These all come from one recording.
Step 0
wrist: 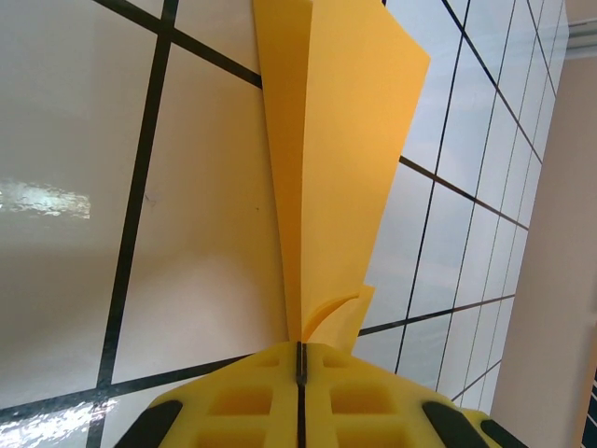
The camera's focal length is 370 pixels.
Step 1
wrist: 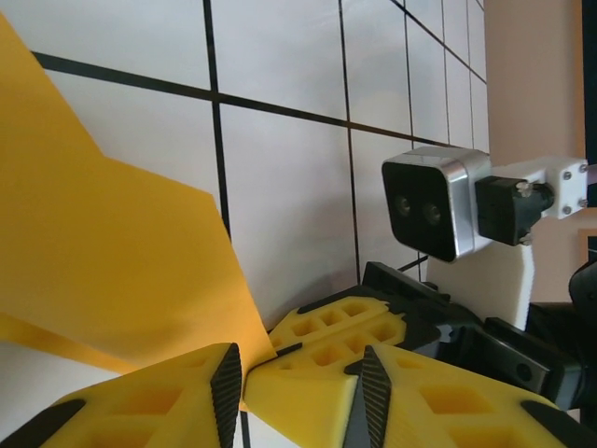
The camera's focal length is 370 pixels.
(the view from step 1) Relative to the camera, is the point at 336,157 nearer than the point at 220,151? nope
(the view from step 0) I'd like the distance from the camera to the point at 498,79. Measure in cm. roughly 32.2 cm
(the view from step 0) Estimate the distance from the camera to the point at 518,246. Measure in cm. roughly 51.5 cm
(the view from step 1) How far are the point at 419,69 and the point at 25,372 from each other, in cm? roughly 32.5 cm
